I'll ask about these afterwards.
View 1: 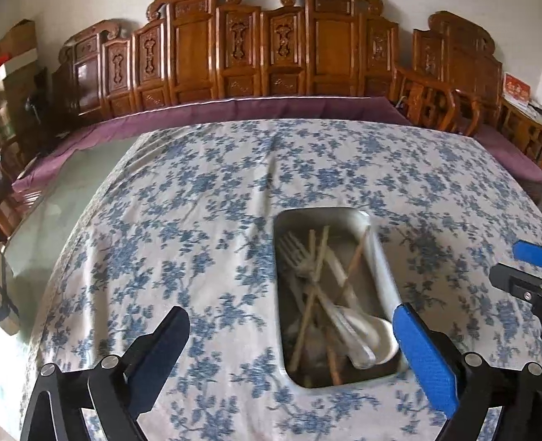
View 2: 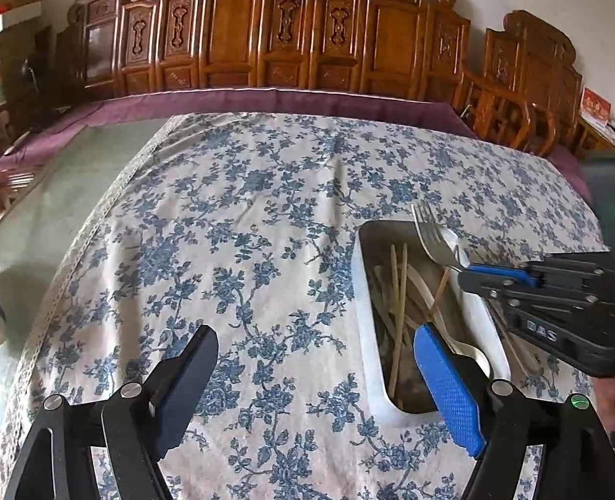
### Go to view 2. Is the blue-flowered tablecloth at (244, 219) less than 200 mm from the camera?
No.

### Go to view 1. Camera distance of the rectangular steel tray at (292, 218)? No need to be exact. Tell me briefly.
Approximately 314 mm.

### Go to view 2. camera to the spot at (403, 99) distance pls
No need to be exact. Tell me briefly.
Approximately 1157 mm.

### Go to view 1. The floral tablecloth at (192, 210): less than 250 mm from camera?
No.

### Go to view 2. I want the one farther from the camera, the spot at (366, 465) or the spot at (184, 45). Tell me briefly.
My answer is the spot at (184, 45).

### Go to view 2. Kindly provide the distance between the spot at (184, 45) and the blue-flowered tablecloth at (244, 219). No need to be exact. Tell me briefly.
1157 mm or so.

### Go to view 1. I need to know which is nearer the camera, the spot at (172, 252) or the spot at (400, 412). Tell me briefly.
The spot at (400, 412) is nearer.

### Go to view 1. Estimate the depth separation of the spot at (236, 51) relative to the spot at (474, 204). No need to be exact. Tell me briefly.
The spot at (236, 51) sits 660 mm further back.

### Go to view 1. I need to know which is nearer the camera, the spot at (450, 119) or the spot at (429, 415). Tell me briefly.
The closer one is the spot at (429, 415).

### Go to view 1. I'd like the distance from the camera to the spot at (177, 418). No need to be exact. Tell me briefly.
Somewhere near 184 mm.

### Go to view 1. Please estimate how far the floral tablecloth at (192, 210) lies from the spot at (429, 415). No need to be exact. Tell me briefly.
About 427 mm, straight-line.

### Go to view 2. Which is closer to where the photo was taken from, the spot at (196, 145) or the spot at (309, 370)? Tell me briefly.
The spot at (309, 370) is the nearer one.

